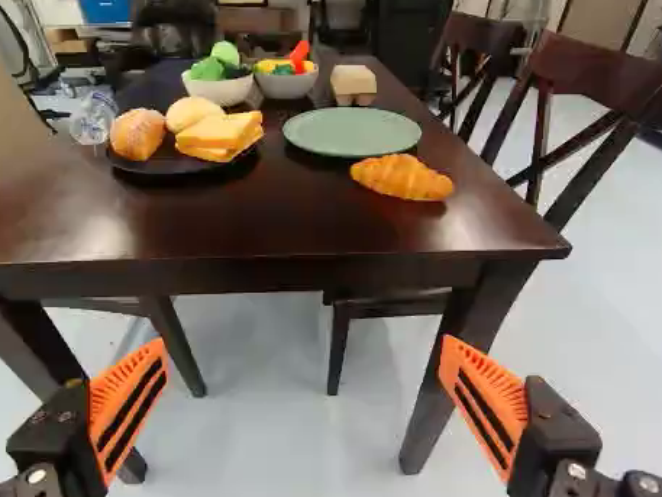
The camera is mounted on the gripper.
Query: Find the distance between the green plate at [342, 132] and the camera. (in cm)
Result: It's 66.0 centimetres away.
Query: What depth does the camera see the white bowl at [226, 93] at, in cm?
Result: Around 75.1 centimetres.
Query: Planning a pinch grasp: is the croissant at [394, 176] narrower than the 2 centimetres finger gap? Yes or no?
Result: no
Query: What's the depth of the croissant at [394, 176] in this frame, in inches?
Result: 18.2 inches or so.
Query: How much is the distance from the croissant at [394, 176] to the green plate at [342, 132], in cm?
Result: They're about 24.4 centimetres apart.
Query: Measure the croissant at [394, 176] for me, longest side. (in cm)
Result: It's about 13.5 centimetres long.
